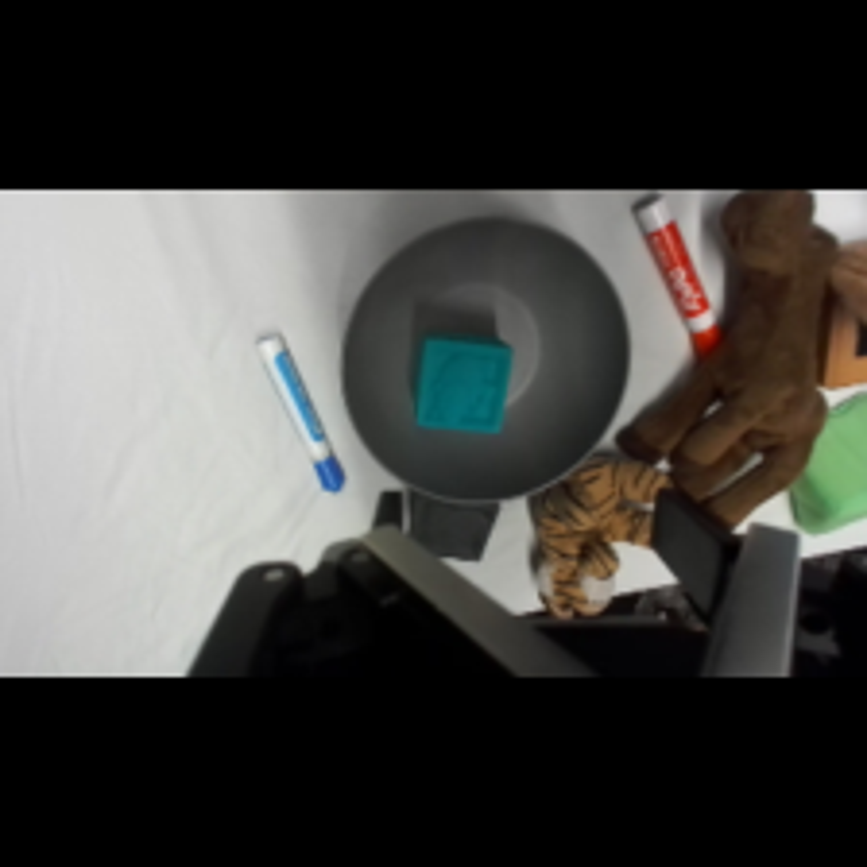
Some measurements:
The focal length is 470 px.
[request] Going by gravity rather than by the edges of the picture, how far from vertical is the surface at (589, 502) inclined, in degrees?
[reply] 68
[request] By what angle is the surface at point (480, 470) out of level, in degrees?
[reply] 58
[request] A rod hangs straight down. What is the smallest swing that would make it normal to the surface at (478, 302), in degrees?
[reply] 2
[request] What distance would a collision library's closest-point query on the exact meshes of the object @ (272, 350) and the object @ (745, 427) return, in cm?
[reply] 21.4
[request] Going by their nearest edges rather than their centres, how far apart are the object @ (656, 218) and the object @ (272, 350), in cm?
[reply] 24.3
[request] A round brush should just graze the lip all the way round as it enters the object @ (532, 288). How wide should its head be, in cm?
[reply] 16.6
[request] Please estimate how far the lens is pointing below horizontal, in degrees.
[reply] 70
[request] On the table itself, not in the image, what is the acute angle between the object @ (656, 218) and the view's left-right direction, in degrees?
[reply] 56
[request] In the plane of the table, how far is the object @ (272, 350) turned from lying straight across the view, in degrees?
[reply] 72
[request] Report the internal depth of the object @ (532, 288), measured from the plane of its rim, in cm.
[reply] 5.2
